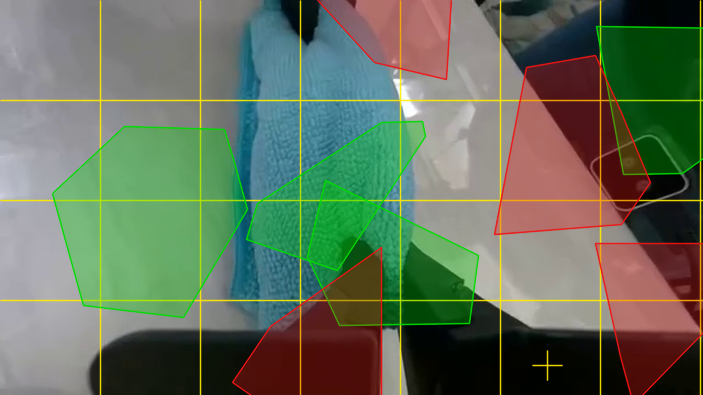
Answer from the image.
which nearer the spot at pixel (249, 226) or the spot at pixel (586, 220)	the spot at pixel (249, 226)
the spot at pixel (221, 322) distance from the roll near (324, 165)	6.0 cm
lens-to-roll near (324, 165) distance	11.4 cm
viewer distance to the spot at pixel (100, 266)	10.5 cm
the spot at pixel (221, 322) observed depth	11.4 cm
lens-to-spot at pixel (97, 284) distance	10.3 cm
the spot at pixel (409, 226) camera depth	10.1 cm
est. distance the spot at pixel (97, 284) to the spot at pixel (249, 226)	4.8 cm
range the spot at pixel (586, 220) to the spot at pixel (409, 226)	19.3 cm
